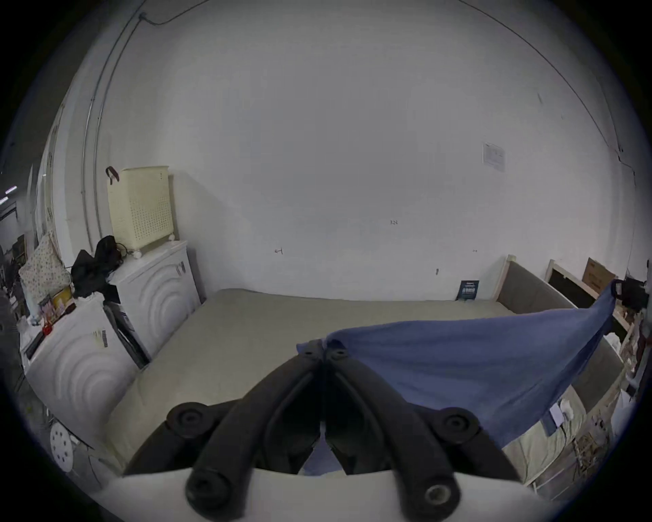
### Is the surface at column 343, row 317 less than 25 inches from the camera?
No.

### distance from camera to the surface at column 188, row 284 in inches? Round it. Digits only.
40

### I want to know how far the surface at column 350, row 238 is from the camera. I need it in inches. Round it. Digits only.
41

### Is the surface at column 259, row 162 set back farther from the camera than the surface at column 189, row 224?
No.

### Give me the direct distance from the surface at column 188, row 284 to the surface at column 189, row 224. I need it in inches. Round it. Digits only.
16

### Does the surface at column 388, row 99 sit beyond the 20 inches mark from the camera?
Yes.

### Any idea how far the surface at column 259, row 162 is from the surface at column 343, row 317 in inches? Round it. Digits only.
37

